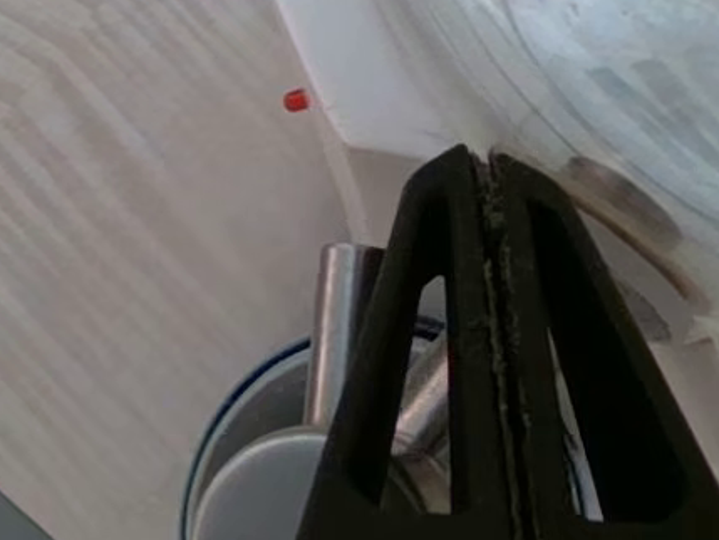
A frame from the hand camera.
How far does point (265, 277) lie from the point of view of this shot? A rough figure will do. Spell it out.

three hundred sixty-five millimetres

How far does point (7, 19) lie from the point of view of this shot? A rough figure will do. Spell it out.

three hundred eighty-six millimetres

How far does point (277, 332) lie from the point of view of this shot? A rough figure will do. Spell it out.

three hundred sixty-two millimetres

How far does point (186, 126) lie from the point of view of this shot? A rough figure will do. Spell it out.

three hundred seventy-four millimetres

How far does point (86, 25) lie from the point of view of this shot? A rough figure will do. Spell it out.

three hundred eighty-three millimetres

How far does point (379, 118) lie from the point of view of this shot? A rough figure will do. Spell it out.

one hundred forty-six millimetres

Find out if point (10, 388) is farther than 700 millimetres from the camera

no

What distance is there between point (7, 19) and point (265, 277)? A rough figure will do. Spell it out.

one hundred thirty-four millimetres

